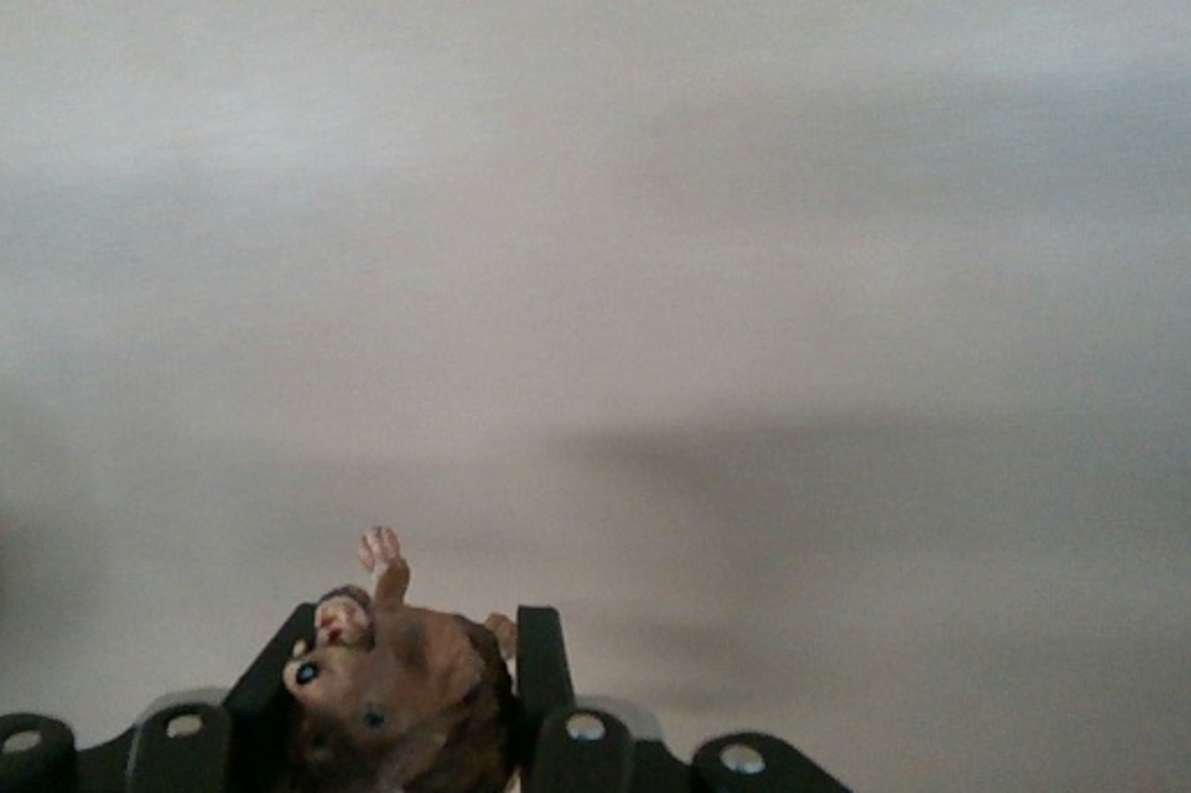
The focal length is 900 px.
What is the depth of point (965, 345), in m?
0.229
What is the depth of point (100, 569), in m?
0.292
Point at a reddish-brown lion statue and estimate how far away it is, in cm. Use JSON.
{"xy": [398, 710], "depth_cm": 11.9}
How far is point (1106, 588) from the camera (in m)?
0.236
